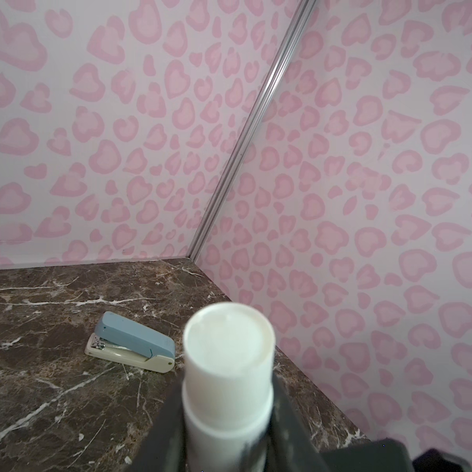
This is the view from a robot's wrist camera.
Which half of the photo should I crop off to remove the stapler, left or right? -> left
Should a planner that only sees the left half of the picture be able to grasp the stapler? -> yes
